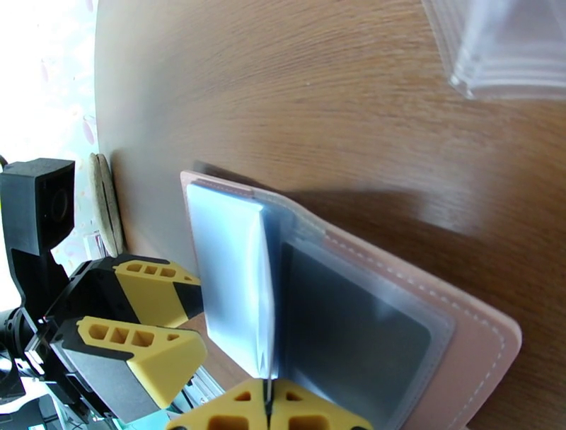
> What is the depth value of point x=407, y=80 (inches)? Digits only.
2.2
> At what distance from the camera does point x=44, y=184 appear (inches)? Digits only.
4.0
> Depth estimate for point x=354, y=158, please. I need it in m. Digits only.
0.075
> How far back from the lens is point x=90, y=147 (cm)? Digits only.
50.6
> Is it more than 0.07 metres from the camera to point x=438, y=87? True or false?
false
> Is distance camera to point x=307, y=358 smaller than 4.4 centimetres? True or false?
false
